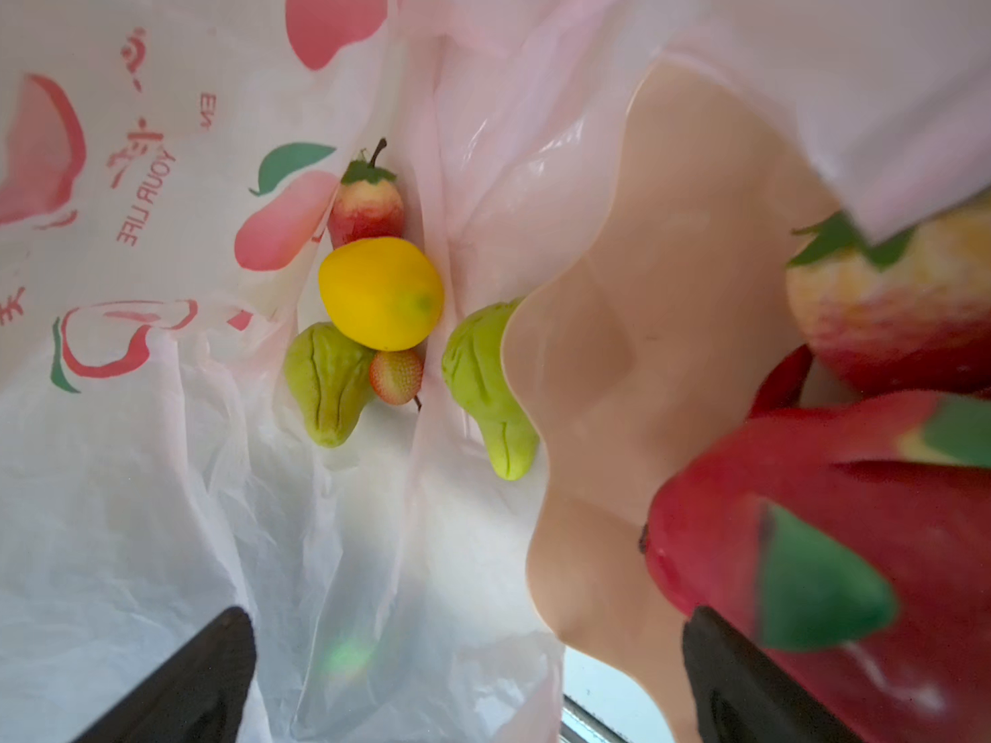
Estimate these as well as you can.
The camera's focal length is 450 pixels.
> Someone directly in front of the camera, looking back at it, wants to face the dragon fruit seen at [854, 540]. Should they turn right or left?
Left.
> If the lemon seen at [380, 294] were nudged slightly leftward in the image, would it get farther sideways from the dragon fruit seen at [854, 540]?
Yes.
